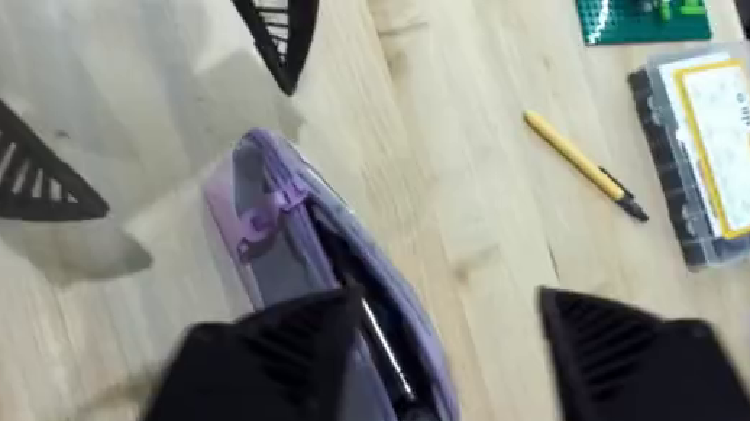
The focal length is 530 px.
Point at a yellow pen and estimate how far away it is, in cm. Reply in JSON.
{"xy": [591, 171], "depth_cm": 46.4}
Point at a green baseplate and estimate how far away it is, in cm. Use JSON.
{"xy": [617, 20], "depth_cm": 50.2}
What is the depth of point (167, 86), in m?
0.35
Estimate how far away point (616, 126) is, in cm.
48.8
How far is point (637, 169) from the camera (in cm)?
49.1
